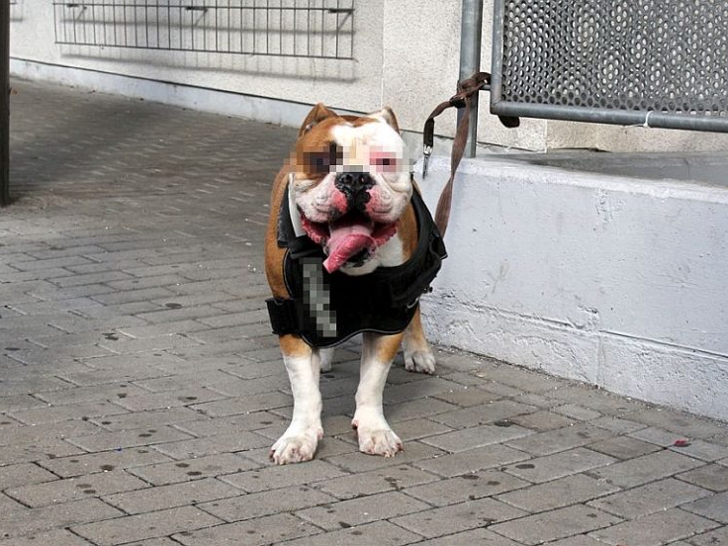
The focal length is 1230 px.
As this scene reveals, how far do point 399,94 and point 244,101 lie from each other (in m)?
4.36

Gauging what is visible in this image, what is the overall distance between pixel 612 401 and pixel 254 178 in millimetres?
5884

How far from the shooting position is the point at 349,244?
3.98m

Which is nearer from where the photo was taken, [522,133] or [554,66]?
[554,66]

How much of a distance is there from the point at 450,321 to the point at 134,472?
2096 mm

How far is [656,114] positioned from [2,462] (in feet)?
9.79

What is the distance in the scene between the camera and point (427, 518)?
3925 millimetres

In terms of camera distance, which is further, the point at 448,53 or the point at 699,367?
the point at 448,53

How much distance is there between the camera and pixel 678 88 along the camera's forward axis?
5.22 metres

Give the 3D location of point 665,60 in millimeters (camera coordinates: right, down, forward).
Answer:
(1283, -904, 5263)

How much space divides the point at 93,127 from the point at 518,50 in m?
8.87

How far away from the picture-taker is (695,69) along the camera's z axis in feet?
16.9

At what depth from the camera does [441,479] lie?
428cm

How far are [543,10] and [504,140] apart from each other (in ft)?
13.6

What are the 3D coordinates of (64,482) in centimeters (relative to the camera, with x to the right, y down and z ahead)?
(-101, 70, 415)

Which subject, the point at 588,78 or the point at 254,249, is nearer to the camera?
the point at 588,78

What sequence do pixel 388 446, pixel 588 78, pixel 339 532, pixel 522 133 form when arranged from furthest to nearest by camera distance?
pixel 522 133, pixel 588 78, pixel 388 446, pixel 339 532

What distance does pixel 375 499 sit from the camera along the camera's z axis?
4.09 metres

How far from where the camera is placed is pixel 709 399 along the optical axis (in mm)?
4943

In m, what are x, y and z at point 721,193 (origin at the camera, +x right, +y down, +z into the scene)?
(1.42, -0.32, 4.89)

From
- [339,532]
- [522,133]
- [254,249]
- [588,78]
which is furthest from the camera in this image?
[522,133]

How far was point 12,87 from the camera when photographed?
57.1ft

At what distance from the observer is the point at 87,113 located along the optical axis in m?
14.9
